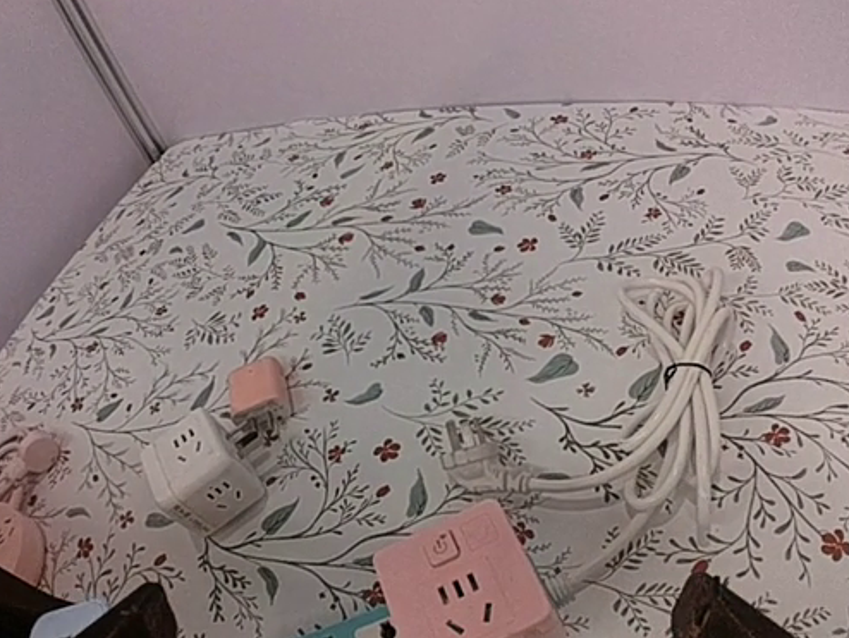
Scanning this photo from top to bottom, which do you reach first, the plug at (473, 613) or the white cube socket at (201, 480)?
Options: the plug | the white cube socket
the white cube socket
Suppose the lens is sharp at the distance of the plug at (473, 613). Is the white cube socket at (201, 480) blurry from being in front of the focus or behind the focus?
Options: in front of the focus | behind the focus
behind the focus
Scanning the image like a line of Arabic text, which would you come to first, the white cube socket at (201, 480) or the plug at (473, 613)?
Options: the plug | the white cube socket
the plug
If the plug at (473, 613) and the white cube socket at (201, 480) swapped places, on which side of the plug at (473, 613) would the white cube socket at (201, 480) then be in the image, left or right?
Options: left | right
right
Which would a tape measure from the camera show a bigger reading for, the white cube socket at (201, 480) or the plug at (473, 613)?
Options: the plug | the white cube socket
the white cube socket
